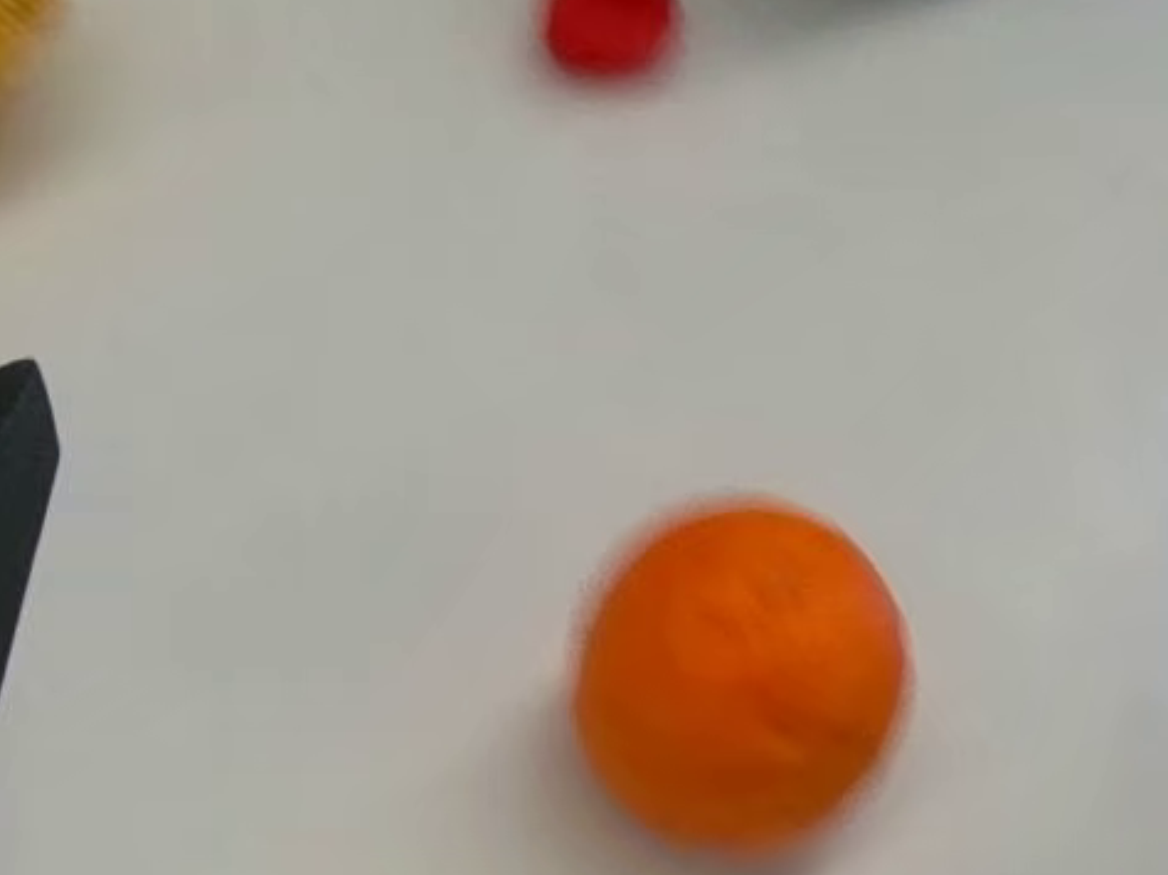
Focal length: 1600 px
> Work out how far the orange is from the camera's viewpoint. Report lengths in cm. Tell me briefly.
That's 32.4 cm.
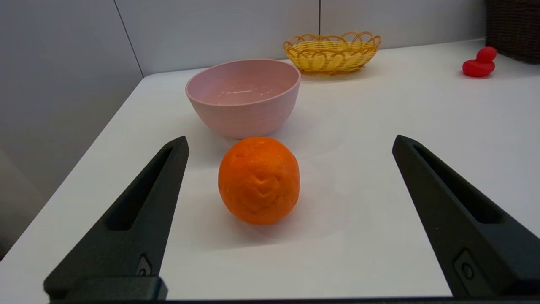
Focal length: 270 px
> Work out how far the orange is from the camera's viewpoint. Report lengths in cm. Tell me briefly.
That's 21.9 cm.
